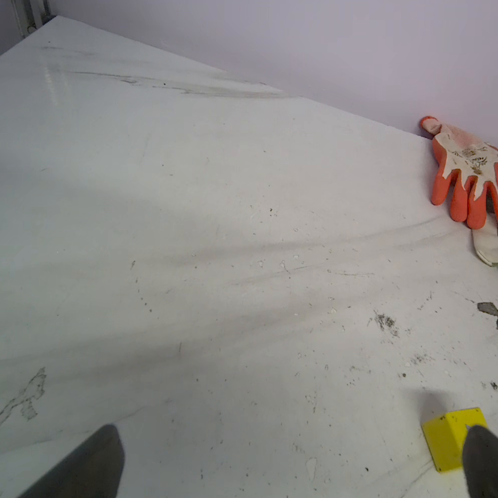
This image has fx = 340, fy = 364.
Project the fingertip-to-yellow cube seen at column 447, row 428 vector onto the approach axis: how long is it?
=> Something like 3.3 in.
Lateral offset, tool tip to the yellow cube seen at column 447, row 428?
=> Looks like 3.9 in to the right.
